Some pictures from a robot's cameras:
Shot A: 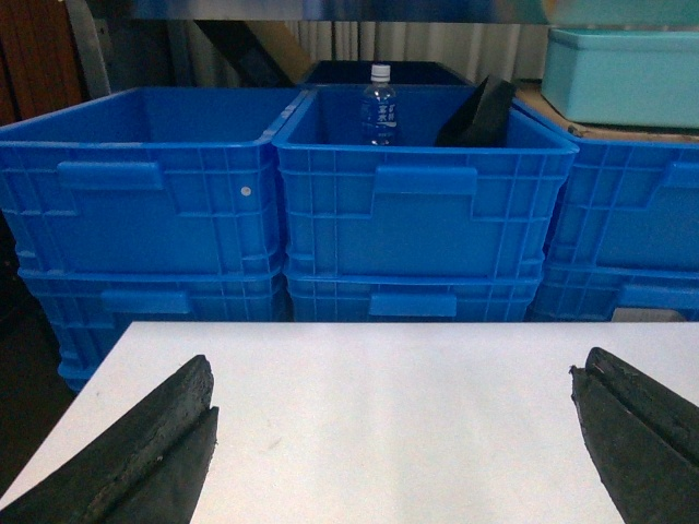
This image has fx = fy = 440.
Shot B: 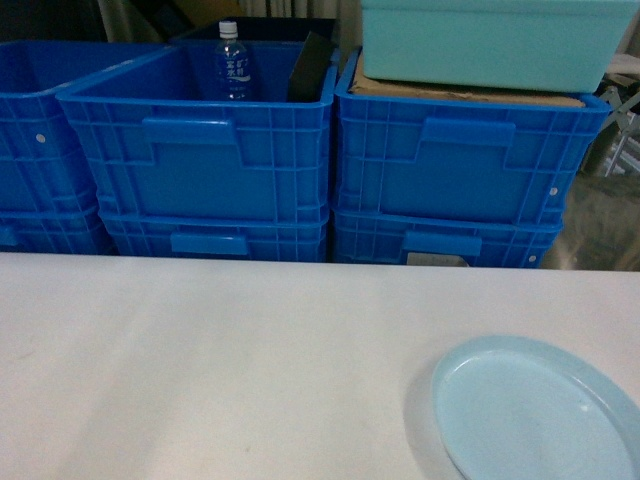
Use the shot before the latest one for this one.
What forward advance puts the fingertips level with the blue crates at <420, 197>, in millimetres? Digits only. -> 372
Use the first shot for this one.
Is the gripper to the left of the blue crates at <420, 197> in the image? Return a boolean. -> true
